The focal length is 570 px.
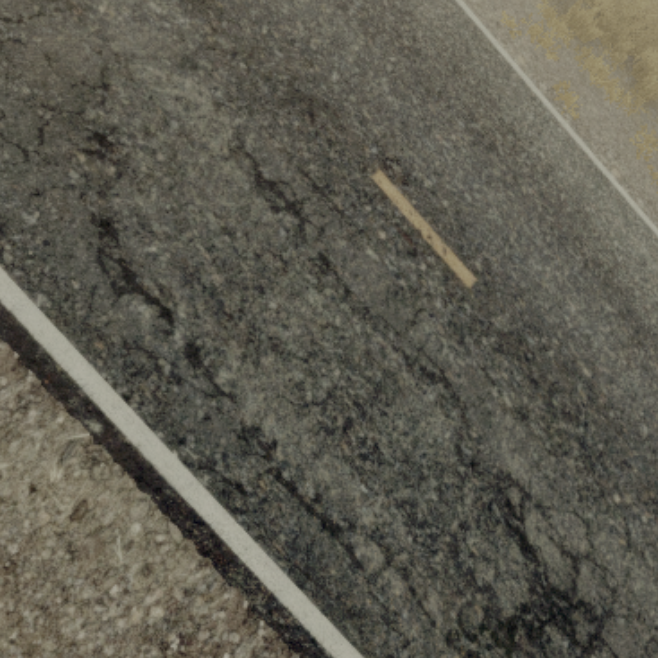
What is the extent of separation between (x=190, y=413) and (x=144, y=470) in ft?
1.83

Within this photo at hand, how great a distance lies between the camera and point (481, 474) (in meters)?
6.04

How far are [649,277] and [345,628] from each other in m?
6.30

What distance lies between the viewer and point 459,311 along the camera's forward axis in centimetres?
638

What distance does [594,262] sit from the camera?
7.82 metres

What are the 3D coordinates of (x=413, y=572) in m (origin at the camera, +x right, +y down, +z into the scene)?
(0.70, 2.10, 5.46)

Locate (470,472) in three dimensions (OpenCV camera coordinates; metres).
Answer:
(1.34, 1.35, 5.98)

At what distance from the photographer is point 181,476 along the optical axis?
463cm

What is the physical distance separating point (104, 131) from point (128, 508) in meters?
3.17

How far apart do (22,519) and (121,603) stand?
0.96m

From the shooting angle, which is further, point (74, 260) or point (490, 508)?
point (490, 508)

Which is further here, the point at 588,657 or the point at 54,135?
the point at 588,657

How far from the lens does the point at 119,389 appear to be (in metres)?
4.50

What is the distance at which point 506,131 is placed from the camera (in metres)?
7.63

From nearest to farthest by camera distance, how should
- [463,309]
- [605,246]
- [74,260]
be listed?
[74,260] → [463,309] → [605,246]

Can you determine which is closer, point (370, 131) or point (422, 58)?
point (370, 131)

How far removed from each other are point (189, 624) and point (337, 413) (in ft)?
6.69

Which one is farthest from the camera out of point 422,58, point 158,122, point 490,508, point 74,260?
point 422,58

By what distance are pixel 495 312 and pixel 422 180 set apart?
66.8 inches

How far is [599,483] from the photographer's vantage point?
682 cm

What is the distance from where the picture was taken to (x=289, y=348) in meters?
5.27

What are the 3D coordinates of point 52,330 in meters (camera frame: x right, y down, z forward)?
(-2.17, 0.01, 4.32)

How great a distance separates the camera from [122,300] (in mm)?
4609
